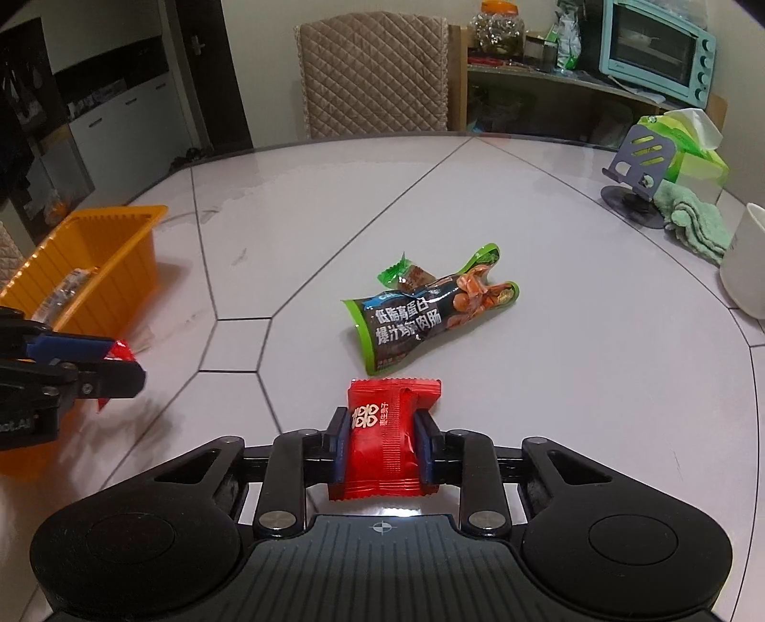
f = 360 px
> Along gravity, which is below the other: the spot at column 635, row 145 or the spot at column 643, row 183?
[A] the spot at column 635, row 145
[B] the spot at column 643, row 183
[B] the spot at column 643, row 183
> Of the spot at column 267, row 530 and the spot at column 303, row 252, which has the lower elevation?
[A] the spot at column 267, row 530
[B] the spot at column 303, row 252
[B] the spot at column 303, row 252
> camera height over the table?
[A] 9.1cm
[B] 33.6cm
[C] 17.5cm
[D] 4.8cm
[C] 17.5cm
